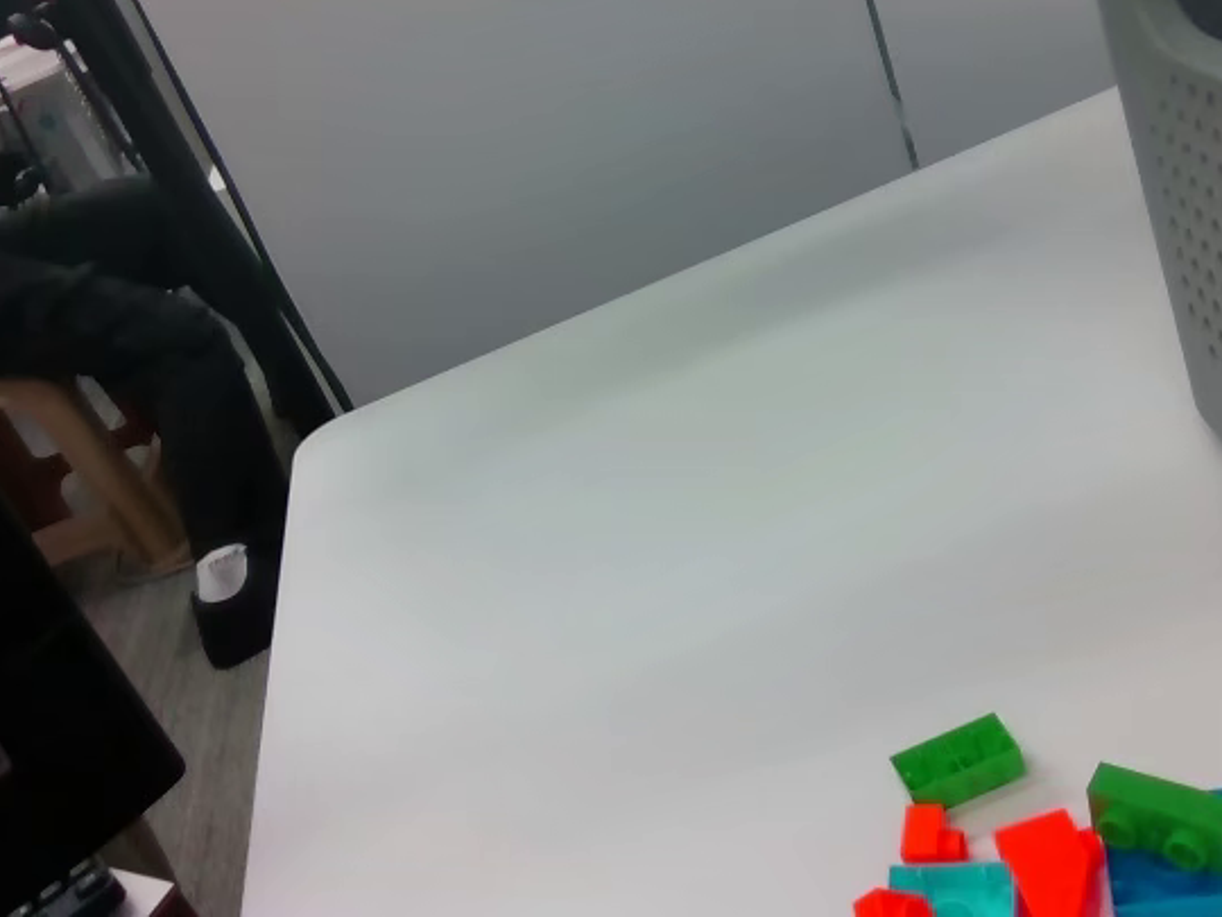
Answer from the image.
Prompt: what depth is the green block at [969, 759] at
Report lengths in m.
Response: 0.365 meters

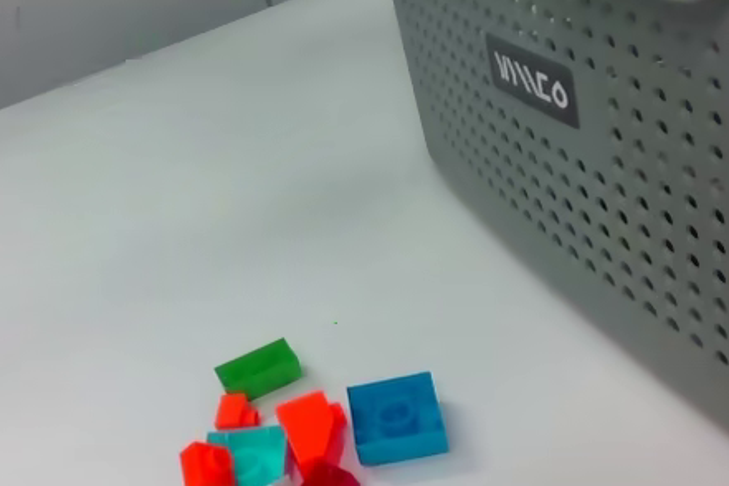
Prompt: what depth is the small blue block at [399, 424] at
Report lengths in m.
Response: 0.347 meters

